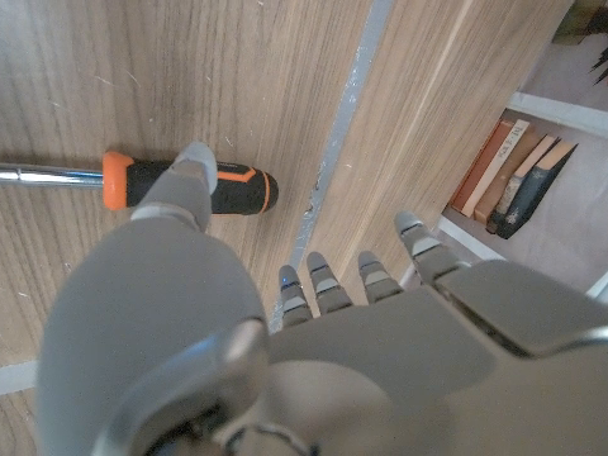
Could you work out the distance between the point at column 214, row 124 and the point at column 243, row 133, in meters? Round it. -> Around 0.02 m
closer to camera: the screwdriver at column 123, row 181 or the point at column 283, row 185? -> The screwdriver at column 123, row 181
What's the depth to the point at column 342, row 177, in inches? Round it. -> Around 12 in
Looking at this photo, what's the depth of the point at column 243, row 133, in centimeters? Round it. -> Around 21 cm
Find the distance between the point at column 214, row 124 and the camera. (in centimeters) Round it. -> Around 20 cm
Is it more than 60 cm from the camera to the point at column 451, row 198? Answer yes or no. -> No
